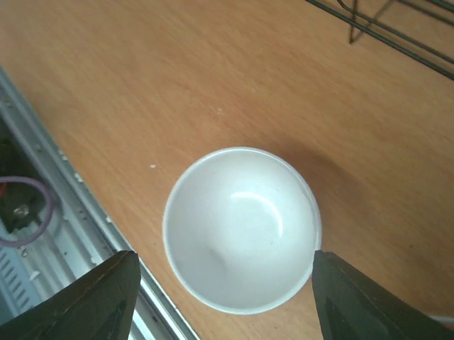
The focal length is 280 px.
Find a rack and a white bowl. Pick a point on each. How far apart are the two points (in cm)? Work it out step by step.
Rack: pixel (390, 37), depth ≈ 24.0 cm
White bowl: pixel (243, 226), depth ≈ 24.1 cm
Difference in the image plane ≈ 20.8 cm
Depth difference = 24.1 − 24.0 = 0.1 cm
Straight-line distance = √(difference in the image plane² + depth difference²) = √(20.8² + 0.1²) = 20.8 cm
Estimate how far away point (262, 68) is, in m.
0.276
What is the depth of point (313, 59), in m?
0.259
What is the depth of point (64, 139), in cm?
34.9
